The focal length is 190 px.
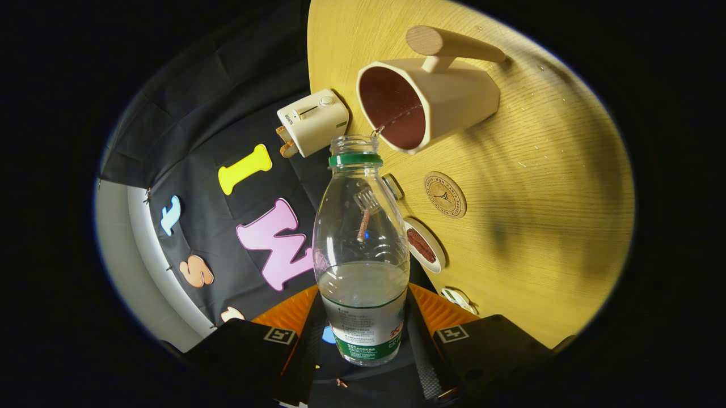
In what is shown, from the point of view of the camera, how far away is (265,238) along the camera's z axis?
2.131ft

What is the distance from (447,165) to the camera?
248mm

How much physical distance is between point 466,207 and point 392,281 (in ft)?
0.716

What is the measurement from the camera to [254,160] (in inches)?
26.52

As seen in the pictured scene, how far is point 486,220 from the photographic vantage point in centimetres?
23.4

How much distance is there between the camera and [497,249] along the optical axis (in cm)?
23.6

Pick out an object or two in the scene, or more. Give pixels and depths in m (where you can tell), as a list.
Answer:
- wooden table (539, 198)
- cream toaster (312, 121): 0.364 m
- cream cup (425, 99): 0.081 m
- clear plastic bottle (361, 249)
- small white dish (424, 245): 0.430 m
- round cork coaster (445, 194): 0.288 m

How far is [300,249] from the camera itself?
0.659 metres

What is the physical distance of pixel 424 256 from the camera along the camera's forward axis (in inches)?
18.43

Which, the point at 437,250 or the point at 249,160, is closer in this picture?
the point at 437,250

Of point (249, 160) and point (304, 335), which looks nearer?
point (304, 335)

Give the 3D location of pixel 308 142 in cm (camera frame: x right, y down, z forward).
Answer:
(-15.1, -19.7, 41.6)

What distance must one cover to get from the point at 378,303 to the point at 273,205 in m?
0.690

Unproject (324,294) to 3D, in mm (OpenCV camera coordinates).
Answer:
(-28, 60, 103)

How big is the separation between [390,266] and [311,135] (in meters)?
0.405

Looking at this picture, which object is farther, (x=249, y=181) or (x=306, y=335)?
(x=249, y=181)

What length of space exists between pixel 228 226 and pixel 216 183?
248 millimetres

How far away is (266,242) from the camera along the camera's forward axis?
649mm
